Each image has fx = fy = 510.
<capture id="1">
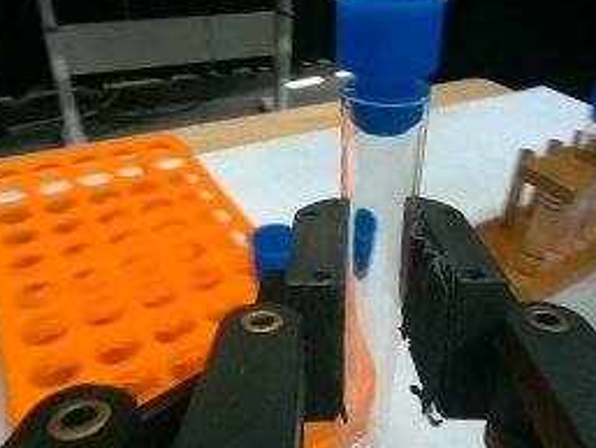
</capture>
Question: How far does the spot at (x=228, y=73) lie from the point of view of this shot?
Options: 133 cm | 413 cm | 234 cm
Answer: 234 cm

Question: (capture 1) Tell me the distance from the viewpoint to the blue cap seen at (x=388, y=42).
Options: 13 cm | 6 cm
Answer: 6 cm

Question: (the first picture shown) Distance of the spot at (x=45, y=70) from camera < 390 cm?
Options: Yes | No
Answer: Yes

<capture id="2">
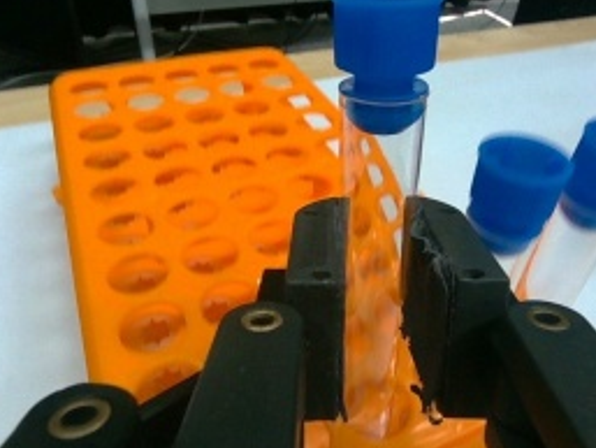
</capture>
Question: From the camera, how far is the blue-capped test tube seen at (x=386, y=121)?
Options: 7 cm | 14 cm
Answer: 7 cm

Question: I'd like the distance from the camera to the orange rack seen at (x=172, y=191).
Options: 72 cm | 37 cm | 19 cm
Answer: 19 cm

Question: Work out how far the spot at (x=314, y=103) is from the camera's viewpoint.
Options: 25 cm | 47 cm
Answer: 25 cm

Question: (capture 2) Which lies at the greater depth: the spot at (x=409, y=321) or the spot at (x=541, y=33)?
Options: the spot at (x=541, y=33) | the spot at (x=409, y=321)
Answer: the spot at (x=541, y=33)

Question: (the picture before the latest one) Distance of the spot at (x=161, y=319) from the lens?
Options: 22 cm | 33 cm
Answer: 22 cm

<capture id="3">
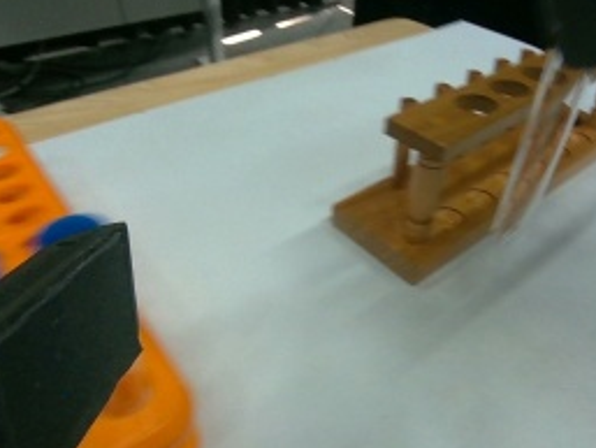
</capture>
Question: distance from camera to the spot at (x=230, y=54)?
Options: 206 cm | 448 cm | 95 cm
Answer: 206 cm

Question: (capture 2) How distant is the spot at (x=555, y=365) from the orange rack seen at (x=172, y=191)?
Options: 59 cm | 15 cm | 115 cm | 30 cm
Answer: 15 cm

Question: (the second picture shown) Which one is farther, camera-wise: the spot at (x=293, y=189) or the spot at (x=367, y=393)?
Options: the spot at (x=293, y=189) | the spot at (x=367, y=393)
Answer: the spot at (x=293, y=189)

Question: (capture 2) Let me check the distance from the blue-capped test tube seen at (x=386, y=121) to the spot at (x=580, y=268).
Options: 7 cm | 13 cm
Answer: 7 cm

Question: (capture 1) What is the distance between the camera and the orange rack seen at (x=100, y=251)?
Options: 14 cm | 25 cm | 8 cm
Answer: 25 cm

